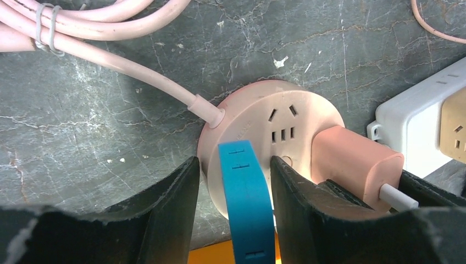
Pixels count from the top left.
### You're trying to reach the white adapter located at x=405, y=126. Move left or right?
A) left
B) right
B

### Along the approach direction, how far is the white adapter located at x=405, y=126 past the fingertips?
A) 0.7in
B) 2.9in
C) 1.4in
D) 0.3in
C

